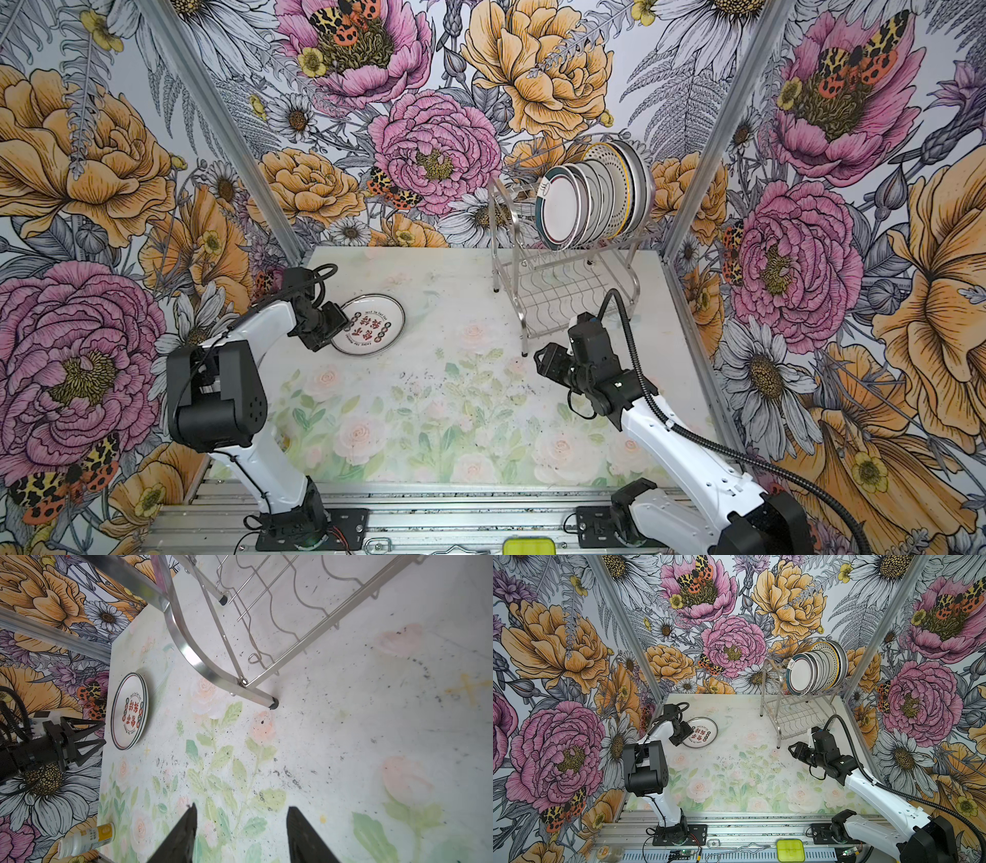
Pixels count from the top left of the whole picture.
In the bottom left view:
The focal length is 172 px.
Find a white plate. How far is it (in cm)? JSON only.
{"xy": [130, 712], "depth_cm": 49.8}
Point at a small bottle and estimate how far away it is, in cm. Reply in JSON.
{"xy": [85, 840], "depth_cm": 43.6}
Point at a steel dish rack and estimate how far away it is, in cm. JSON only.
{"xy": [266, 608], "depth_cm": 27.6}
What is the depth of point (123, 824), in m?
0.469
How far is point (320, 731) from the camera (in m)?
0.210
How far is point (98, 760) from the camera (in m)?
0.656
